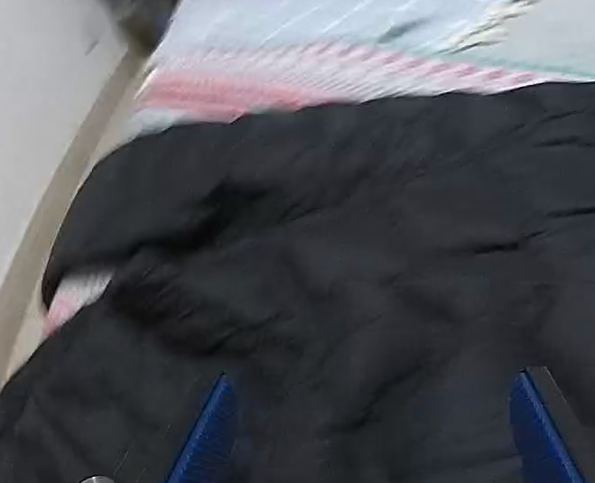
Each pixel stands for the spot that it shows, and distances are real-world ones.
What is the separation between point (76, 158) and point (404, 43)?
1.327 m

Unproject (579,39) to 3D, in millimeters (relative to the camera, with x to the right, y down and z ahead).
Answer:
(228, -169, 396)

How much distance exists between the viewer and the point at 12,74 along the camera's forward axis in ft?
4.520

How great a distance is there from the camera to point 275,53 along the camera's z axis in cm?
51.5

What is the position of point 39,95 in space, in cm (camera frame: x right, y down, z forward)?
(-77.0, -41.8, 147.7)

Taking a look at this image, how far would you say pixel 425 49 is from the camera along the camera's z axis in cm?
44.4

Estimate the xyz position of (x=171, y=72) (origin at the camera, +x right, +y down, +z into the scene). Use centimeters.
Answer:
(-13.6, -17.4, 55.6)

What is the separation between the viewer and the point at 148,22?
6.748ft

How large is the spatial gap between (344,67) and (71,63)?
1.517 meters

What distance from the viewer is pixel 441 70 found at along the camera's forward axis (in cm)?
40.9

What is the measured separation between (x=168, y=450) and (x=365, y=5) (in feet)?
1.838

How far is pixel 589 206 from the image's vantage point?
0.764ft

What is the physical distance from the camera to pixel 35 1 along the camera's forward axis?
151.1 centimetres

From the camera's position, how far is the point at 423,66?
42.2cm

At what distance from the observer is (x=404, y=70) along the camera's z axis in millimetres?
424

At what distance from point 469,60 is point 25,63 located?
1442 millimetres
